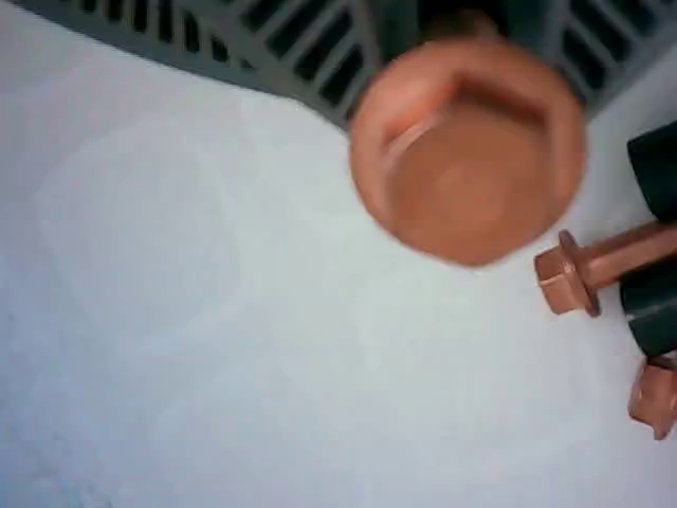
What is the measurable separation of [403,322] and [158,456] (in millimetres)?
130

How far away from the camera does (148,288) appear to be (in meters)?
0.23

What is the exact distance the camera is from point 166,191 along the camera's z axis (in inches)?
9.44

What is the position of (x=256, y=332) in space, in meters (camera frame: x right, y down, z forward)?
(-0.040, 0.038, 0.232)

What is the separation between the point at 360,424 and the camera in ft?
0.75

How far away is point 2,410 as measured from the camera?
0.20 metres

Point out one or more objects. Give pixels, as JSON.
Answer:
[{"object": "black sleeve", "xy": [654, 316]}]

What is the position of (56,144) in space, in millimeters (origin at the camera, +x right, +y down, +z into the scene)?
(-138, -54, 235)

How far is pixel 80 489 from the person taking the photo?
0.662ft

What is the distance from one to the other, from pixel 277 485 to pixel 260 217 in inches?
5.01

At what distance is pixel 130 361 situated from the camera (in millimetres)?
218

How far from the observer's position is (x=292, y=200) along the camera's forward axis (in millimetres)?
251

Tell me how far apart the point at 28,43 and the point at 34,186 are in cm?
7.7

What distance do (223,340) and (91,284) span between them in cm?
6.6

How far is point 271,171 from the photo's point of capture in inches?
9.93
